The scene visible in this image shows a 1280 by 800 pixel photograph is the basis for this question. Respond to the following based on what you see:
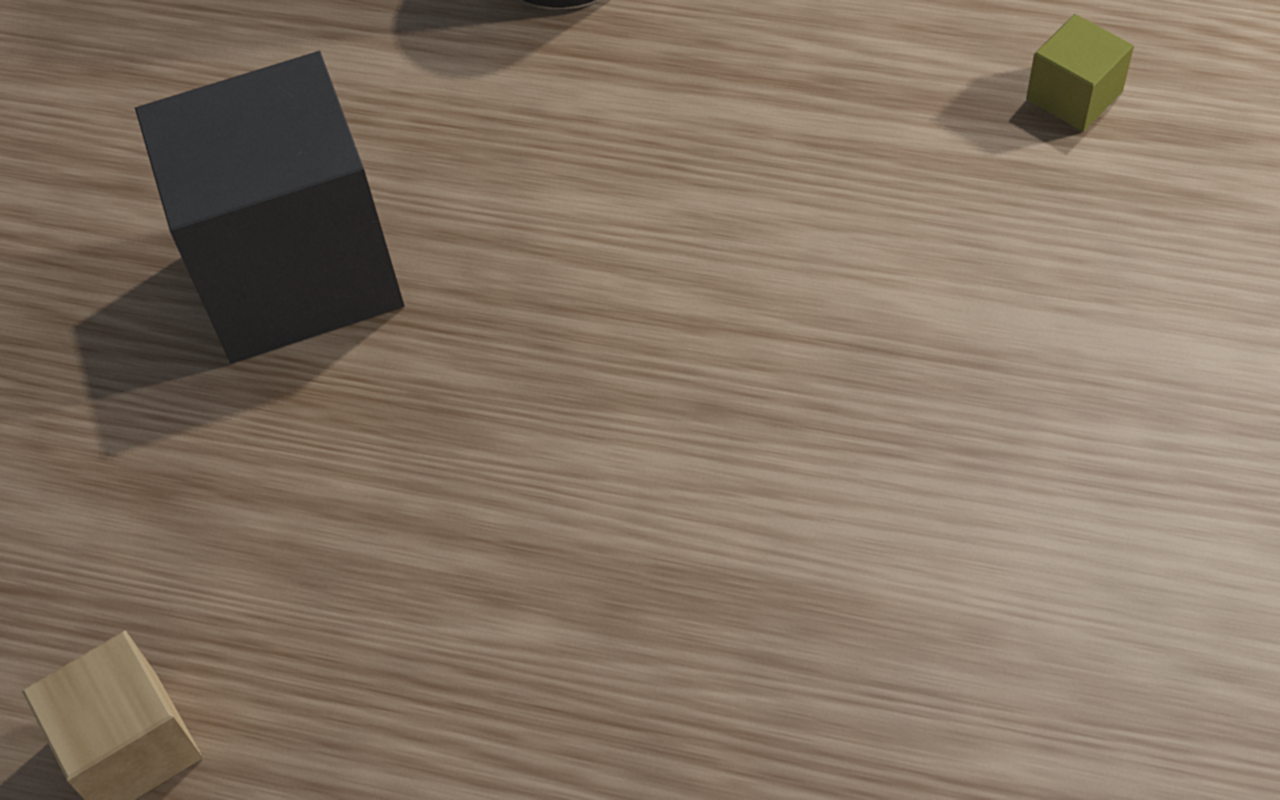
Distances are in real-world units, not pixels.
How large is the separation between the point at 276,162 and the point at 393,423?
0.12m

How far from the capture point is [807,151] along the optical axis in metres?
0.84

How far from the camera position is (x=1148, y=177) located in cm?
82.0

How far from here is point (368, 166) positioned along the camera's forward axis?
0.85 meters

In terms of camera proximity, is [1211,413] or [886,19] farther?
[886,19]

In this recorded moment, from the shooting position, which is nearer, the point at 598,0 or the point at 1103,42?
the point at 1103,42

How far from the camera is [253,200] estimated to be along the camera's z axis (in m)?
0.72

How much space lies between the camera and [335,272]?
2.525 feet

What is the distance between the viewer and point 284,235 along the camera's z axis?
0.74m

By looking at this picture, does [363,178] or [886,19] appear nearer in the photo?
[363,178]

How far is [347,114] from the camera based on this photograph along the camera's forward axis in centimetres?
87.1

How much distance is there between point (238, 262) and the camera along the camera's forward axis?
0.74m

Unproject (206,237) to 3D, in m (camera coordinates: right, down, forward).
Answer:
(-0.175, -0.066, 0.724)

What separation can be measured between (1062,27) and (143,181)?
0.44 metres

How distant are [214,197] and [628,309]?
7.38 inches

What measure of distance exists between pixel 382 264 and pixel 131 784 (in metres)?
0.24

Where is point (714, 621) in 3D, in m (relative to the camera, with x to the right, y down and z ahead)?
(0.030, 0.088, 0.713)
